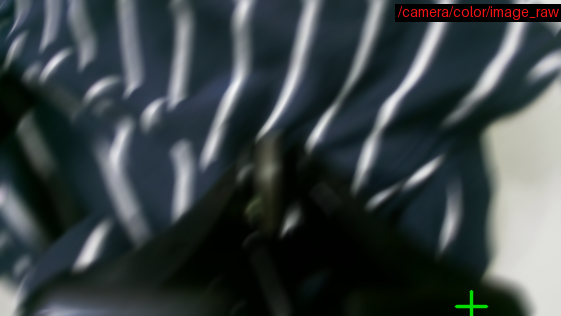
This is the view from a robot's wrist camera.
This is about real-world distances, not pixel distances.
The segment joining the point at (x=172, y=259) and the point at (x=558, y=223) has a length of 20.9 cm.
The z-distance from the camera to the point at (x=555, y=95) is 14.2 cm.
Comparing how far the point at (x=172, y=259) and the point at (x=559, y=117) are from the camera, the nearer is the point at (x=172, y=259).
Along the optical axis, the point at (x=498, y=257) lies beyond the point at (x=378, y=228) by 8.0 cm.
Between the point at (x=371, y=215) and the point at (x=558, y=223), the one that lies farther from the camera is the point at (x=558, y=223).
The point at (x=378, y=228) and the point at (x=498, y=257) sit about 13.9 cm from each other.
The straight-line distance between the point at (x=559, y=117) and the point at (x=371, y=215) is 16.6 cm.
